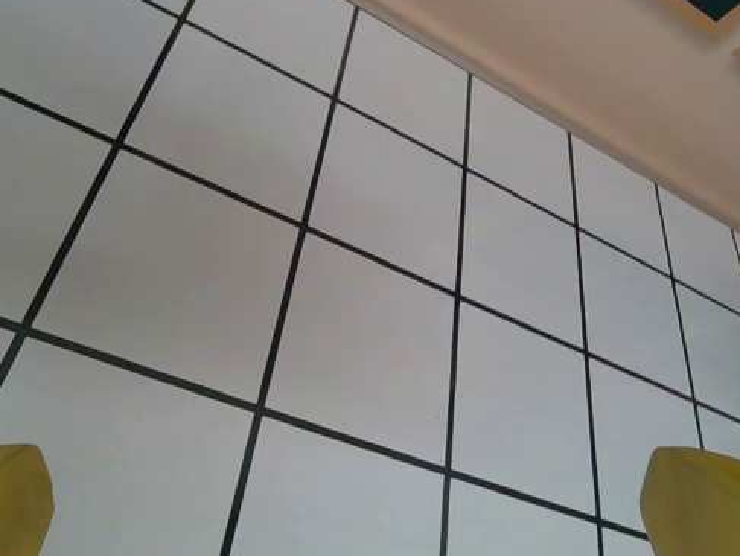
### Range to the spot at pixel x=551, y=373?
Around 36.3 centimetres

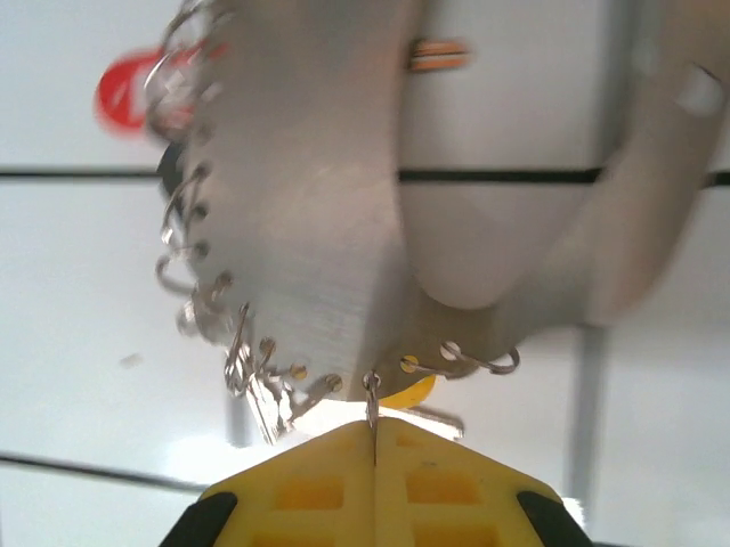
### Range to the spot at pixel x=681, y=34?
Around 10.2 centimetres

